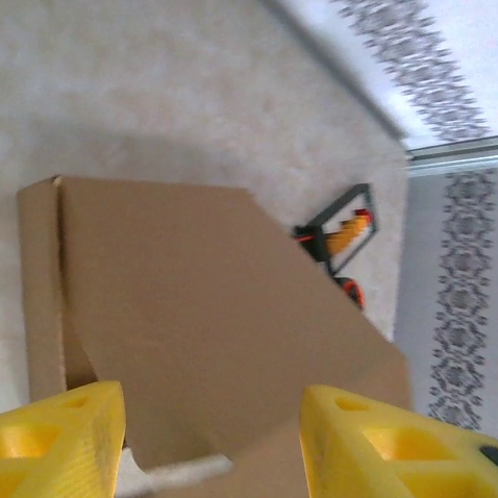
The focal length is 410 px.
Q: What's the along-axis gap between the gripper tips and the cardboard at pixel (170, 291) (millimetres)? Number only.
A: 86
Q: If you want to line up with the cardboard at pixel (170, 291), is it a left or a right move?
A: left
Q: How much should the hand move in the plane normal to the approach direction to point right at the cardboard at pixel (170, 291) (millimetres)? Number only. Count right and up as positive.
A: [-18, -23]
